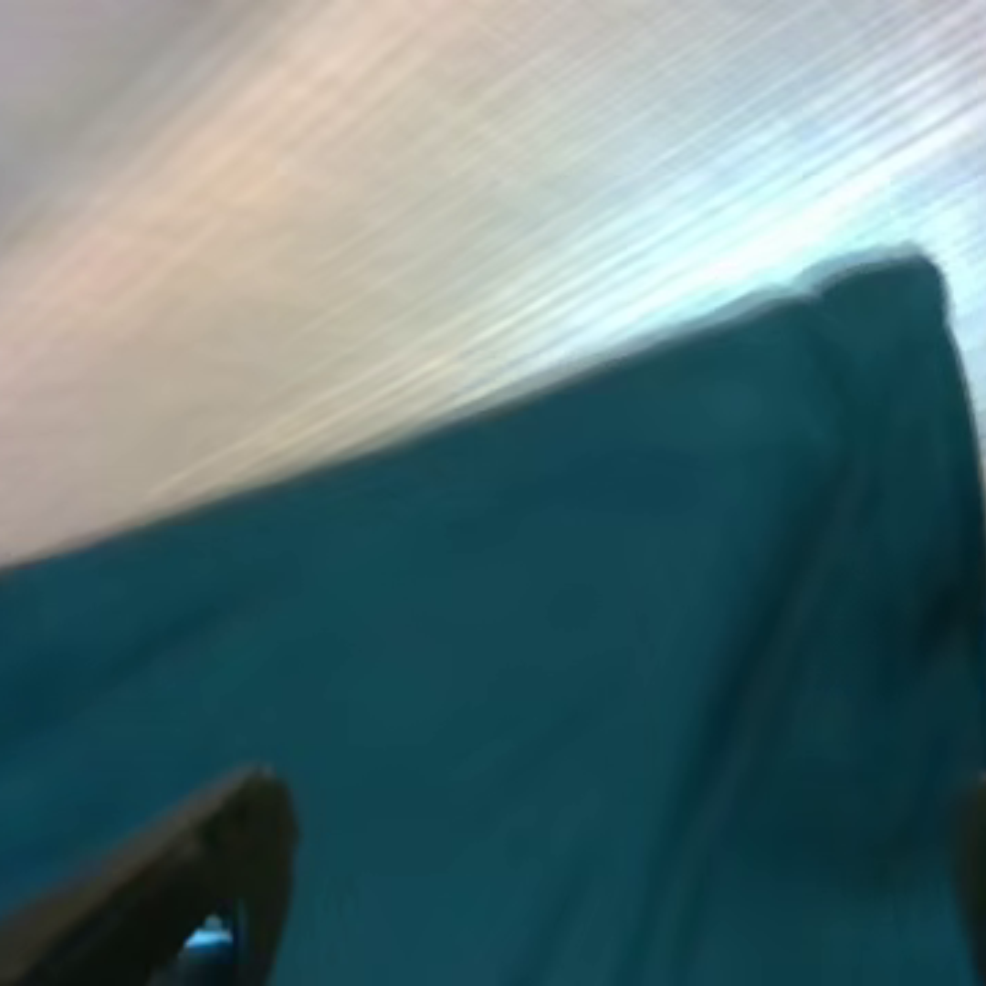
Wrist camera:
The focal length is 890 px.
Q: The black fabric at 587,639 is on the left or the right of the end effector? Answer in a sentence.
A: Measured against the claw, the black fabric at 587,639 lies left.
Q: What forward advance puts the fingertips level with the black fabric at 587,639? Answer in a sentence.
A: In the pointing direction, the distance still to close between the jaws and the black fabric at 587,639 is 7.1 in.
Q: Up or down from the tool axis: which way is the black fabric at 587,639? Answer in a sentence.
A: For pointing at the black fabric at 587,639, the required vertical shift in the tool frame is down.
